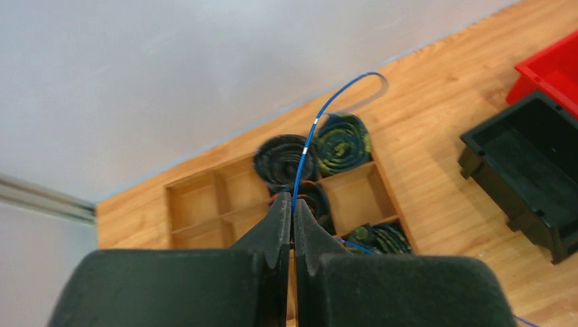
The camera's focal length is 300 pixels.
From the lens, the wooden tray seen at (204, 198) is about 52.8 centimetres away.
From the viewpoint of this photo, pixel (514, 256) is 37.5 centimetres away.
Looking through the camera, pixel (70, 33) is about 33.1 centimetres away.
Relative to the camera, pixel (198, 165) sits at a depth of 56.6 centimetres.
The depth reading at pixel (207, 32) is 38.5 centimetres.
